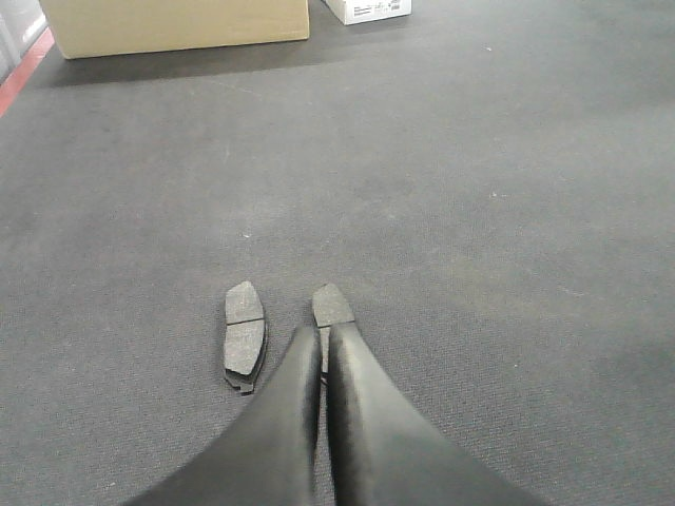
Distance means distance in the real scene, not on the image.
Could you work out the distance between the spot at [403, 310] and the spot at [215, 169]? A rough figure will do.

316 millimeters

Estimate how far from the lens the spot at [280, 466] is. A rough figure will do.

70 millimeters

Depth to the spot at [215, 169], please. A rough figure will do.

649 millimeters

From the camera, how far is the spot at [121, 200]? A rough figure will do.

609 millimeters

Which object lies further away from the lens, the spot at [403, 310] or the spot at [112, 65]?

The spot at [112, 65]

